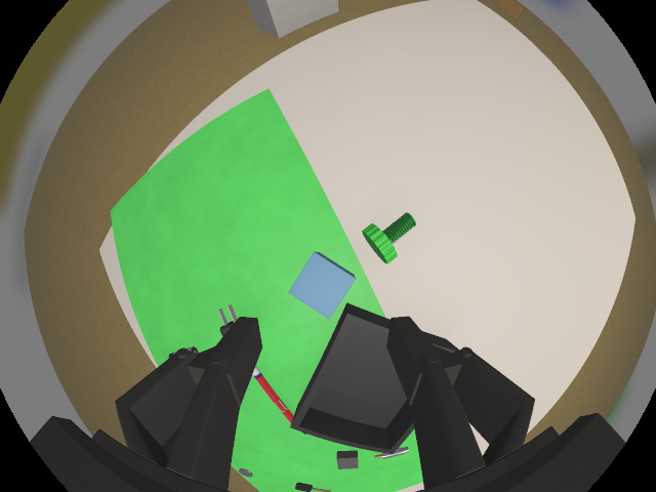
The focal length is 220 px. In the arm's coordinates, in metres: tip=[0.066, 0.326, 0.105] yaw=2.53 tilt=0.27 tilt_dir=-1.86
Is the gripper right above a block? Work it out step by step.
Block: pixel (322, 284)
Going straight down, the gripper lands at: (332, 301)
Gap right in the image ≈ -0.009 m
Gap up in the image ≈ 0.014 m
Image right, in the arm's axes = (cos(yaw), sin(yaw)) = (cos(2.53), sin(2.53)) = (-0.819, 0.574)
Image up, in the arm's axes = (-sin(yaw), cos(yaw)) = (-0.574, -0.819)
Move = gap right × image right + gap up × image up = -0.009 × (-0.819, 0.574) + 0.014 × (-0.574, -0.819) = (-0.001, -0.017) m
Goal = tip + move = (0.066, 0.326) + (-0.001, -0.017) = (0.065, 0.309) m
Distance to move = √((-0.001)² + (-0.017)²) = 0.017 m
Lined up (within 0.02 m)? 0.017 < 0.02, so yes
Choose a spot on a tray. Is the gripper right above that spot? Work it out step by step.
Tray: pixel (359, 387)
Going straight down, the gripper lands at: (332, 301)
Gap right in the image ≈ 0.028 m
Gap up in the image ≈ -0.110 m
Image right, in the arm's axes = (cos(yaw), sin(yaw)) = (cos(2.53), sin(2.53)) = (-0.819, 0.574)
Image up, in the arm's axes = (-sin(yaw), cos(yaw)) = (-0.574, -0.819)
Move = gap right × image right + gap up × image up = 0.028 × (-0.819, 0.574) + (-0.110) × (-0.574, -0.819) = (0.040, 0.106) m
Goal = tip + move = (0.066, 0.326) + (0.040, 0.106) = (0.106, 0.432) m
Distance to move = √(0.040² + 0.106²) = 0.113 m
Lined up (within 0.02 m)? 0.113 ≥ 0.02, so no
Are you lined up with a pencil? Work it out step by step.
Pencil: pixel (273, 395)
Going straight down, the gripper lands at: (332, 301)
Gap right in the image ≈ -0.069 m
Gap up in the image ≈ -0.124 m
Image right, in the arm's axes = (cos(yaw), sin(yaw)) = (cos(2.53), sin(2.53)) = (-0.819, 0.574)
Image up, in the arm's axes = (-sin(yaw), cos(yaw)) = (-0.574, -0.819)
Move = gap right × image right + gap up × image up = -0.069 × (-0.819, 0.574) + (-0.124) × (-0.574, -0.819) = (0.128, 0.062) m
Goal = tip + move = (0.066, 0.326) + (0.128, 0.062) = (0.194, 0.388) m
Distance to move = √(0.128² + 0.062²) = 0.142 m
Lined up (within 0.02 m)? 0.142 ≥ 0.02, so no
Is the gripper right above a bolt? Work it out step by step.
Bolt: pixel (391, 233)
Going straight down, the gripper lands at: (332, 301)
Gap right in the image ≈ 0.051 m
Gap up in the image ≈ 0.058 m
Image right, in the arm's axes = (cos(yaw), sin(yaw)) = (cos(2.53), sin(2.53)) = (-0.819, 0.574)
Image up, in the arm's axes = (-sin(yaw), cos(yaw)) = (-0.574, -0.819)
Move = gap right × image right + gap up × image up = 0.051 × (-0.819, 0.574) + 0.058 × (-0.574, -0.819) = (-0.075, -0.018) m
Goal = tip + move = (0.066, 0.326) + (-0.075, -0.018) = (-0.009, 0.308) m
Distance to move = √((-0.075)² + (-0.018)²) = 0.077 m
Lined up (within 0.02 m)? 0.077 ≥ 0.02, so no
